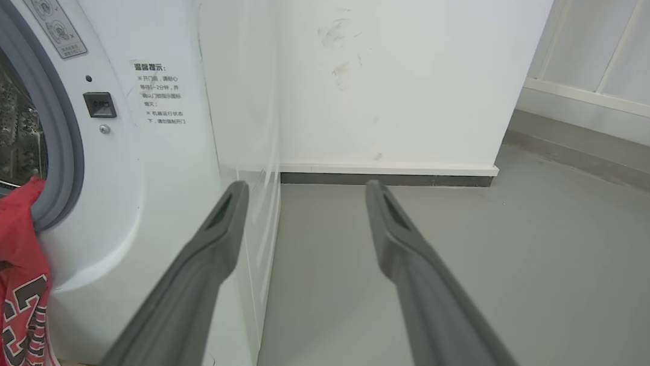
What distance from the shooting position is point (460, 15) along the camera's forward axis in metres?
0.74

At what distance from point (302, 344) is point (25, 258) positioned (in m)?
0.45

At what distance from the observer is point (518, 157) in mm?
1202

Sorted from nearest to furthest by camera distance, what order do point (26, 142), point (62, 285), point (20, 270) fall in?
point (20, 270), point (62, 285), point (26, 142)

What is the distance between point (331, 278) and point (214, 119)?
0.54m

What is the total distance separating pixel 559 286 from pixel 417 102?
558mm

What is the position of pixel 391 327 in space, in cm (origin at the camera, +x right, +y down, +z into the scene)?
(13.0, 28.4, 60.2)

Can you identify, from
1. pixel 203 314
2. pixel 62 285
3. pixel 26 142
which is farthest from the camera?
pixel 26 142

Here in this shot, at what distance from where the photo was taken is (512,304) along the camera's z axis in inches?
26.01

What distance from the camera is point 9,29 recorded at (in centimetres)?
19.7

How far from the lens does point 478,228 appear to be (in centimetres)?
85.9

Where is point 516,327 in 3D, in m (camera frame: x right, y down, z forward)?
(0.379, 0.286, 0.616)

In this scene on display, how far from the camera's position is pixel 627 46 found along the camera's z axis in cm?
105.8

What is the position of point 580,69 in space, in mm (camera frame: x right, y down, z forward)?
(987, -440, 1169)

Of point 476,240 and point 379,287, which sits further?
point 476,240

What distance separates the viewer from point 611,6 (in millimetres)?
1038

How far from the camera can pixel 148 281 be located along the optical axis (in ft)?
1.11

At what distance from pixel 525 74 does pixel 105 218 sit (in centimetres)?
99.6

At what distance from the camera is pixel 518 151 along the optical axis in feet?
4.05

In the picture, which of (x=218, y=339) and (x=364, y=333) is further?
(x=364, y=333)

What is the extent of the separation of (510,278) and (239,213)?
804mm

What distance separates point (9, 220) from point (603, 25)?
5.476 ft

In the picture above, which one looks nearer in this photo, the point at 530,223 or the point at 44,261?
the point at 44,261
